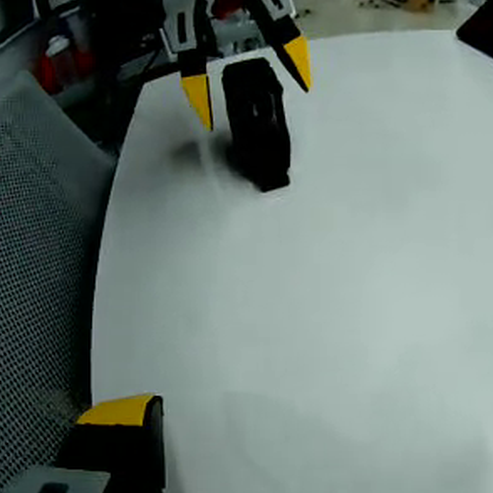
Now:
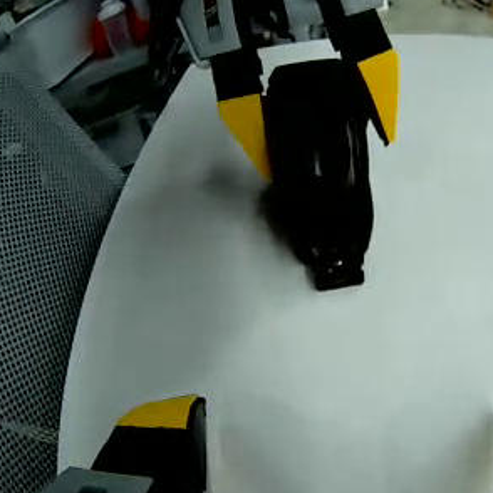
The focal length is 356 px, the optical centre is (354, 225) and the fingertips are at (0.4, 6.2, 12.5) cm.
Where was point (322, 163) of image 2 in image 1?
[258, 108]
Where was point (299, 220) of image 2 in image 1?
[245, 149]
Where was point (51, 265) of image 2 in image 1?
[60, 246]
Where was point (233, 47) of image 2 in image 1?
[192, 47]
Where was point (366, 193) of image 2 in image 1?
[289, 126]
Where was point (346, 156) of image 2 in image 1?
[270, 107]
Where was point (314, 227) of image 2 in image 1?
[255, 153]
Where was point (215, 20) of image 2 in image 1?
[182, 30]
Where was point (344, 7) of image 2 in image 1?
[271, 15]
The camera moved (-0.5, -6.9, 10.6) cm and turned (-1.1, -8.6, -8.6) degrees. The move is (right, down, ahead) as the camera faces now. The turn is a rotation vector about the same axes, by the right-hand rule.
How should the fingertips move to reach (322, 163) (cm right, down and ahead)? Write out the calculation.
Same point in image 1: (258, 108)
Lens distortion: too large to triangulate
Estimated depth ≈ 14.9 cm
Right of the camera = (x - centre x) × depth / focal length = (322 - 354) × 14.9 / 356 = -1.3 cm
Down from the camera = (y - centre y) × depth / focal length = (163 - 225) × 14.9 / 356 = -2.6 cm
Offset = (right, down, depth) - fingertips = (-1.3, -2.6, 14.9) - (0.4, 6.2, 12.5) = (-1.7, -8.8, 2.4) cm
If I closed now, would that point be between the fingertips? no
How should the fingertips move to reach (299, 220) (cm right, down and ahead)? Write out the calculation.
Same point in image 1: (245, 149)
Lens distortion: too large to triangulate
Estimated depth ≈ 17.3 cm
Right of the camera = (x - centre x) × depth / focal length = (299 - 354) × 17.3 / 356 = -2.7 cm
Down from the camera = (y - centre y) × depth / focal length = (220 - 225) × 17.3 / 356 = -0.2 cm
Offset = (right, down, depth) - fingertips = (-2.7, -0.2, 17.3) - (0.4, 6.2, 12.5) = (-3.1, -6.4, 4.8) cm
If I closed now, would that point be between the fingertips? no
